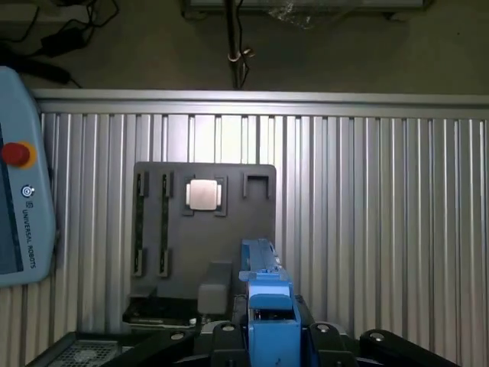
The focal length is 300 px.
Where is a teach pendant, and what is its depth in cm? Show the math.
Location: (19, 177)
Opposite edges: (27, 90), (27, 283)
Size in the image = 283 - 90 = 193 px
Real size: about 26.1 cm
Distance = focal length * real size / size in the image = 300 * 26.1 / 193 = 40.6 cm
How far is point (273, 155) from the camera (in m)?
0.444
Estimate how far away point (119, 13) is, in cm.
128.5
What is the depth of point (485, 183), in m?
0.450
